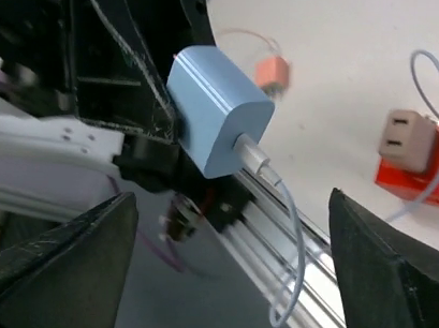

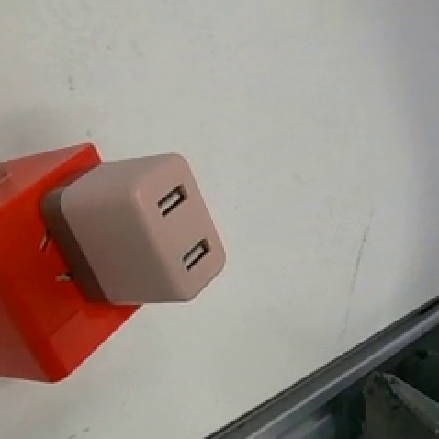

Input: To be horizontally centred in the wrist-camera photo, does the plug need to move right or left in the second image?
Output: Right.
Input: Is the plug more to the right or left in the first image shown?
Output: Right.
